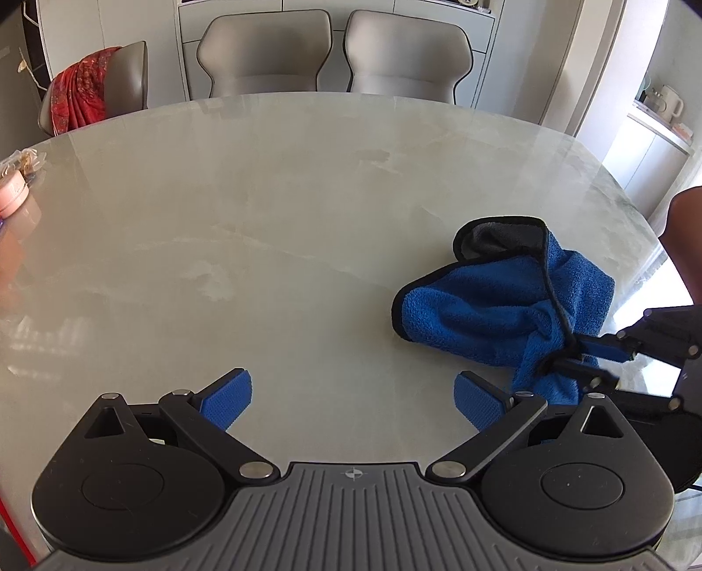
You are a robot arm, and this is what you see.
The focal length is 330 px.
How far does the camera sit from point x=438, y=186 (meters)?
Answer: about 0.391 meters
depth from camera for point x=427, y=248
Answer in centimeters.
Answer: about 32.4 centimeters
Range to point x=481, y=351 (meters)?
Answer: about 0.243 meters
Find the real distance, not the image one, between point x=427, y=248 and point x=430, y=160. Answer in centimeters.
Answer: about 18.0 centimeters
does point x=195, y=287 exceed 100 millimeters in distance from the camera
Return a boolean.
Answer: true
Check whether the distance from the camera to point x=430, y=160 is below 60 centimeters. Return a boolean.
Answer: true
